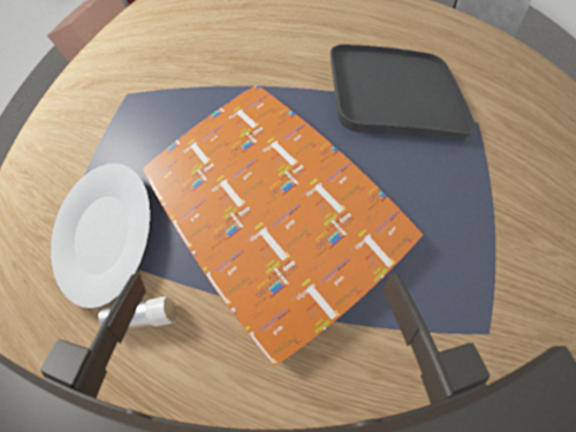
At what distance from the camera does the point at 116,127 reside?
0.249m

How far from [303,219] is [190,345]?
0.128m

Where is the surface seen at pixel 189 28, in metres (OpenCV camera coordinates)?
(-0.153, -0.306, 0.311)

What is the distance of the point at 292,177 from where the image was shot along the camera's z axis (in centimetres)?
18.7

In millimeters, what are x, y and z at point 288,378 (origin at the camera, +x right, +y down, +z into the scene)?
(2, 115, 156)

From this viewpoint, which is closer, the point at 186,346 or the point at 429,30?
the point at 186,346

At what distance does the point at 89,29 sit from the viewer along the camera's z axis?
115.9 centimetres

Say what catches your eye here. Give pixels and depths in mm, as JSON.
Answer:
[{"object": "plate", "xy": [100, 235], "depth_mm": 199}, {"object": "book", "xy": [278, 219], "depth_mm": 177}, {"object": "tray", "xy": [398, 92], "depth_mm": 223}, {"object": "battery", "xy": [150, 313], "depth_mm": 157}]

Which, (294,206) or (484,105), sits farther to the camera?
(484,105)

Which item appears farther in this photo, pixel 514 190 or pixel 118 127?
pixel 118 127

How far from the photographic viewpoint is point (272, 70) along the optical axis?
0.250 m

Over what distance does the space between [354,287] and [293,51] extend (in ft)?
0.870

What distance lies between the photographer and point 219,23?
0.303 metres

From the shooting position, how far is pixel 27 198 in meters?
0.237

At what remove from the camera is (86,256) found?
0.193 meters

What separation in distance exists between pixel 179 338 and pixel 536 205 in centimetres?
35.9

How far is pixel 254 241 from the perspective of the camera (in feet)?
0.569

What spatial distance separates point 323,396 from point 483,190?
21.8 cm
